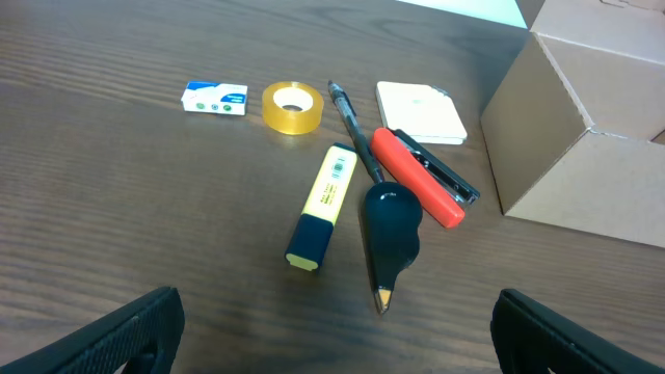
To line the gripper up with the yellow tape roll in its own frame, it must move 0.3 in up.
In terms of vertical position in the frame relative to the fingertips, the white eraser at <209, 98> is further up.
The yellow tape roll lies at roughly 12.3 in from the camera.
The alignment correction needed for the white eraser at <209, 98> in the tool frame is 4.3 in to the left and 0.5 in up.
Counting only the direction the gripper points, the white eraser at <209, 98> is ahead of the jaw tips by 8.9 in.
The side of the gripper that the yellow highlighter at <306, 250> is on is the left.
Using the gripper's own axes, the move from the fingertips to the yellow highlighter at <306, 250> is 0.7 in to the left, 2.3 in down and 4.2 in forward.
